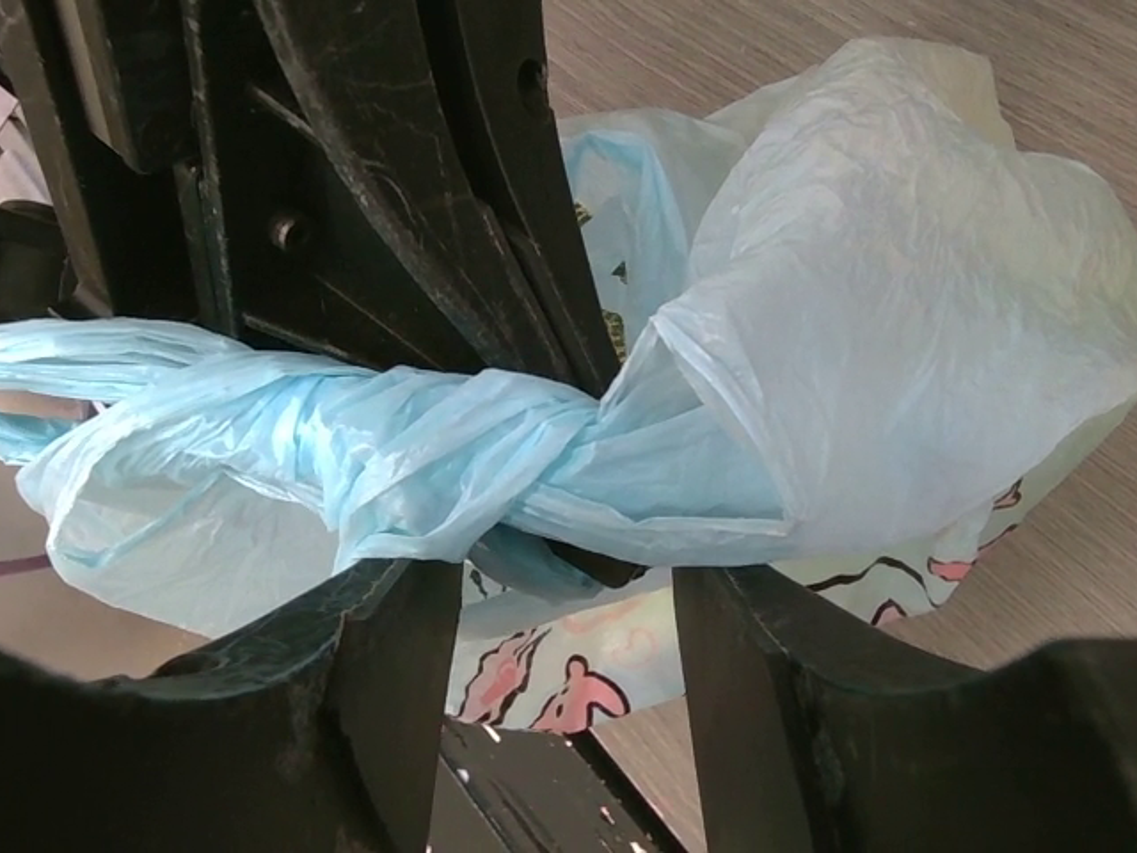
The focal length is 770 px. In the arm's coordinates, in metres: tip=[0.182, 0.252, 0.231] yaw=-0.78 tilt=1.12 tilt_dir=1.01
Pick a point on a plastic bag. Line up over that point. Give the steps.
Plastic bag: pixel (874, 274)
Going straight down, the gripper lands at: (562, 515)
Gap right in the image: about 0.060 m
Gap up in the image: about 0.046 m
Image right, in the arm's axes = (cos(yaw), sin(yaw)) = (cos(-0.78), sin(-0.78)) = (0.711, -0.703)
Image up, in the arm's axes = (-sin(yaw), cos(yaw)) = (0.703, 0.711)
Move = gap right * image right + gap up * image up = 0.060 * (0.711, -0.703) + 0.046 * (0.703, 0.711) = (0.075, -0.009) m
Target = tip + move = (0.182, 0.252) + (0.075, -0.009) = (0.257, 0.243) m
Distance to move = sqrt(0.075^2 + (-0.009)^2) = 0.076 m
Lined up already (within 0.02 m)? 0.076 >= 0.02, so no
